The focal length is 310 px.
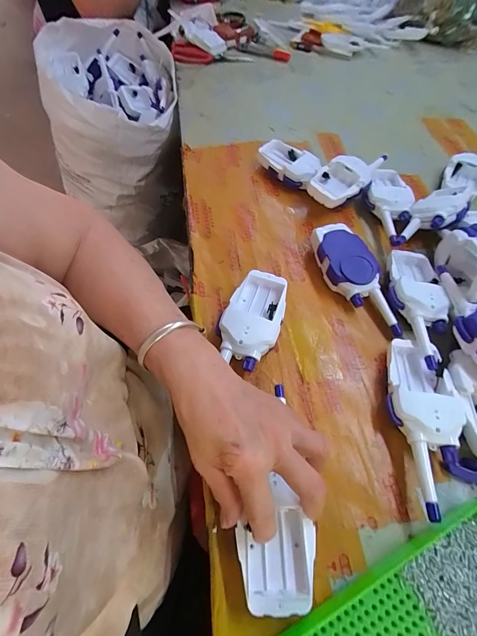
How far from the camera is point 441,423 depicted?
11.26 inches

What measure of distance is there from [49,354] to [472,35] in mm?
1148

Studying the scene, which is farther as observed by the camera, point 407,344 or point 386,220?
point 386,220

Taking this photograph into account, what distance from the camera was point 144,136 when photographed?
574 mm

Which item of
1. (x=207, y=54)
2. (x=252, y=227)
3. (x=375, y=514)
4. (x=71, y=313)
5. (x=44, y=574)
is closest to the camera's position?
(x=44, y=574)

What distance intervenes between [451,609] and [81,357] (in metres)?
0.33

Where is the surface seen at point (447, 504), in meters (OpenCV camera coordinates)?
(0.191, 0.170, 0.287)

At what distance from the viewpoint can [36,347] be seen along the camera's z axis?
0.626 ft

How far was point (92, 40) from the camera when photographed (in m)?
0.63

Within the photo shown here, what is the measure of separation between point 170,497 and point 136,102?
2.343 ft

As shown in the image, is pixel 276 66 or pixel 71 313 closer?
pixel 71 313

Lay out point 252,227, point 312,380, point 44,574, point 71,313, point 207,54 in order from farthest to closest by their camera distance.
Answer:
1. point 207,54
2. point 252,227
3. point 312,380
4. point 71,313
5. point 44,574

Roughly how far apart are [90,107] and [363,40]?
2.030ft

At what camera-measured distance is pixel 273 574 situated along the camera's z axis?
24.8cm

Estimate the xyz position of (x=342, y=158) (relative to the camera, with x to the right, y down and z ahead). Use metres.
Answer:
(0.154, -0.236, 0.466)

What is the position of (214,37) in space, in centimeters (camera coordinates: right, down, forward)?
(-5.1, -60.0, 67.2)

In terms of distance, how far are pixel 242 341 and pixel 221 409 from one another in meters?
0.11

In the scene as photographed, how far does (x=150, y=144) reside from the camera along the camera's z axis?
23.53 inches

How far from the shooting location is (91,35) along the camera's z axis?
24.82 inches

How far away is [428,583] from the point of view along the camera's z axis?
245 mm

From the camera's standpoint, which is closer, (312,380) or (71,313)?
(71,313)

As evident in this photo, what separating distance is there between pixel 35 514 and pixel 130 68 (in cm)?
84.7

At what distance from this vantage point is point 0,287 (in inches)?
7.44
